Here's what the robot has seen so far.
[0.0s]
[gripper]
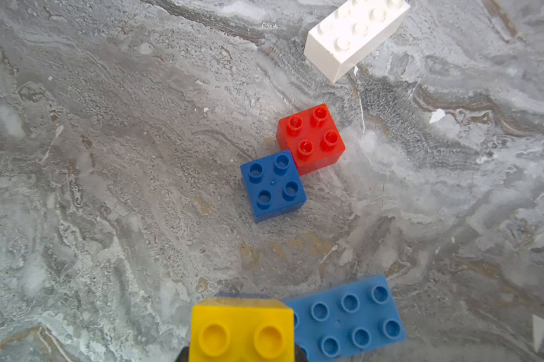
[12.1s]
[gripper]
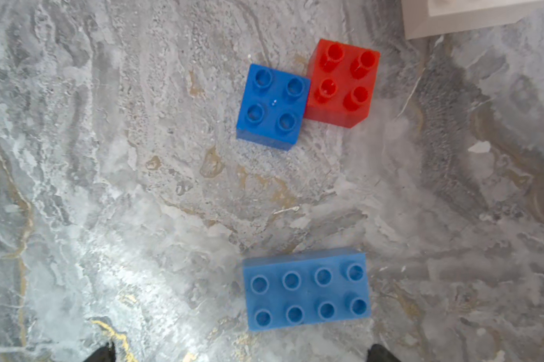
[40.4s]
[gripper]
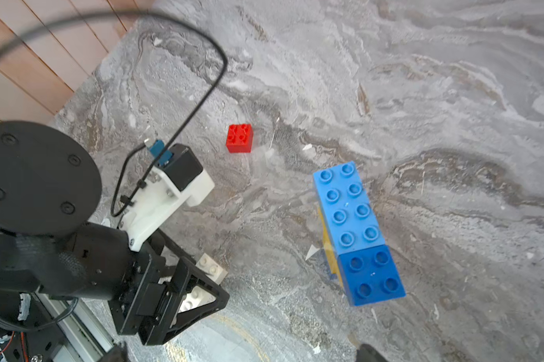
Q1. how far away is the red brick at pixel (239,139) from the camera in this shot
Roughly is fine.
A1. 36cm

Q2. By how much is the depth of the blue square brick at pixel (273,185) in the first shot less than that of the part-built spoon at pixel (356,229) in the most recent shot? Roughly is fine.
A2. 3cm

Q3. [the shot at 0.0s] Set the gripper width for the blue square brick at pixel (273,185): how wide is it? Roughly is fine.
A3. 3cm

